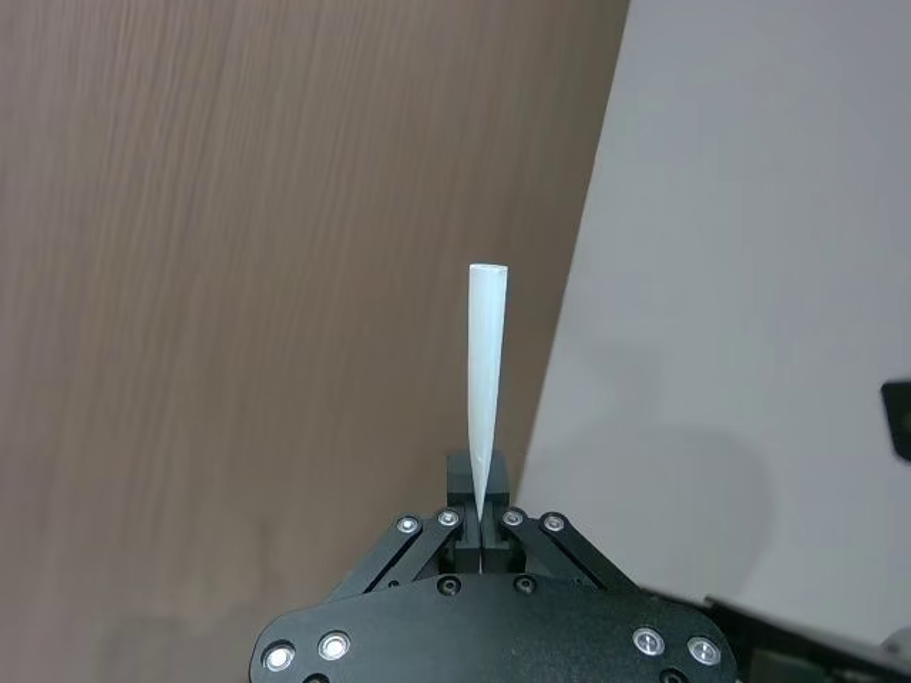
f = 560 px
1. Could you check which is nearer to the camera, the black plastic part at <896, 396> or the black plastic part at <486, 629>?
black plastic part at <486, 629>
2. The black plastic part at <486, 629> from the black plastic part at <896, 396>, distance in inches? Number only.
10.0
